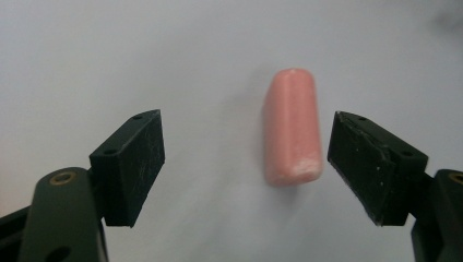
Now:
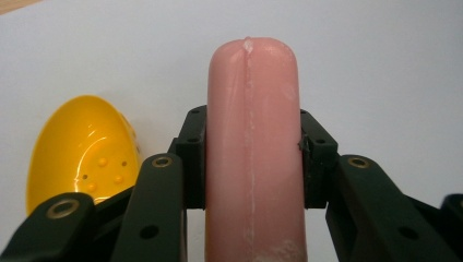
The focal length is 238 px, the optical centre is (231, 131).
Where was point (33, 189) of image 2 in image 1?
out of view
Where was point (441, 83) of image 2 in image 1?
[348, 45]
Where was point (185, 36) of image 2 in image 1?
[35, 47]
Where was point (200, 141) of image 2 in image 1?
on the gripper
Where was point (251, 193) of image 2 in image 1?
moved
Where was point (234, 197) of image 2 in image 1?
moved
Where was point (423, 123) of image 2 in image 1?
[329, 99]
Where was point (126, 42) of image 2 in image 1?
out of view
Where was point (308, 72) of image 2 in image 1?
[190, 63]
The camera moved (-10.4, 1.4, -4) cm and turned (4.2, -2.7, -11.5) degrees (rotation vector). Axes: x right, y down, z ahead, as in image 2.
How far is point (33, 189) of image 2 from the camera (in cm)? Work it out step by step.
Same point in image 1: out of view, so can't triangulate
Estimated depth ≈ 15.7 cm
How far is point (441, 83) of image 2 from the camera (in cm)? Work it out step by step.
Same point in image 1: (348, 45)
Lens distortion: small
With the camera's turn undone = (348, 45) rotated by (-4.2, 2.7, 11.5) degrees = (373, 88)
Disparity in x = 373 - 441 = -68 px
Pixels from centre = 373 - 231 = 142 px
Depth = (focal length * move right - pixels from centre * move ahead) / disparity = (238 * (-10.4) - 142 * (-4)) / (-68) = (-2475.2 - (-568)) / (-68) = -1907.2 / (-68) = 28.0 cm
